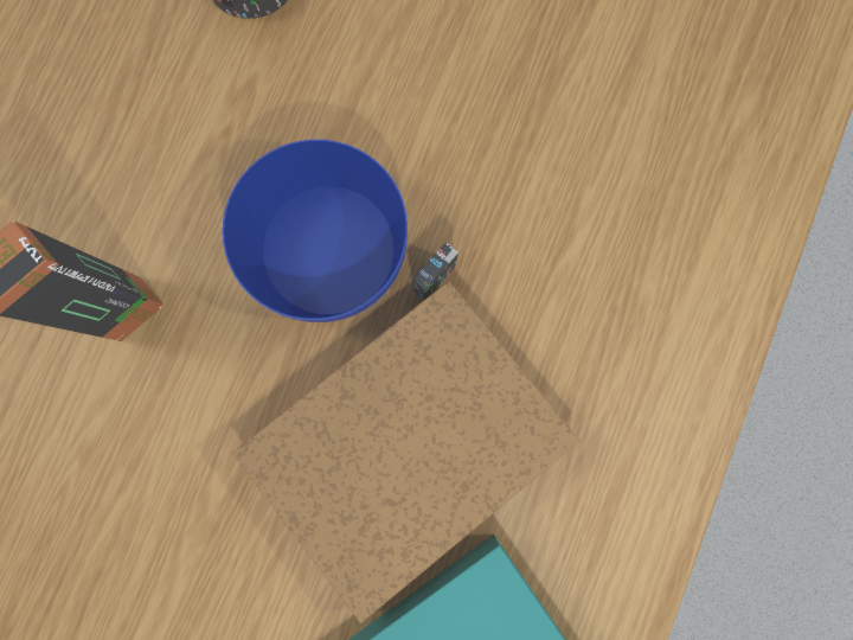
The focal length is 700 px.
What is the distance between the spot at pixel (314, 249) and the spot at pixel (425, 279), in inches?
about 4.5 inches

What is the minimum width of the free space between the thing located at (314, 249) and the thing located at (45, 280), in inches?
about 3.1 inches

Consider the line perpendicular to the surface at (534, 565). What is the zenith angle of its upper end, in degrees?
about 0 degrees

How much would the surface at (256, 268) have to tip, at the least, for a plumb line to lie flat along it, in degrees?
about 16 degrees

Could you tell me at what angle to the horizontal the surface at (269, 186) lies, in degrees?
about 79 degrees

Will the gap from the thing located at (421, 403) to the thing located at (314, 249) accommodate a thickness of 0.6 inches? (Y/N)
Y

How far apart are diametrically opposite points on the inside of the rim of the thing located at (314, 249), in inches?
about 5.4 inches

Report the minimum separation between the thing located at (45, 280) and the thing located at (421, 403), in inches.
about 5.5 inches

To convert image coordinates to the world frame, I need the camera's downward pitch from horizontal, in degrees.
about 83 degrees

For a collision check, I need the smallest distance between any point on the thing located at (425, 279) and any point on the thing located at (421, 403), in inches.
about 0.2 inches

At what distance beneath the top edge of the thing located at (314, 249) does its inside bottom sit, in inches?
about 2.9 inches

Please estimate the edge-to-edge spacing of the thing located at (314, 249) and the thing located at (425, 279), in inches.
about 0.5 inches

